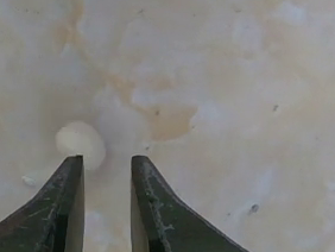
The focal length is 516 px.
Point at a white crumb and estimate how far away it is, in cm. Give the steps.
Location: (80, 141)
Endpoints: (60, 128), (103, 158)
Size in the image = sqrt((103 - 60)^2 + (158 - 128)^2) = 52 px
Real size: about 2.0 cm
Distance = focal length * real size / size in the image = 516 * 2.0 / 52 = 19.8 cm
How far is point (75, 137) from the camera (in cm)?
18.4
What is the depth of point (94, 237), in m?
0.197
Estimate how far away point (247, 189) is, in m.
0.215
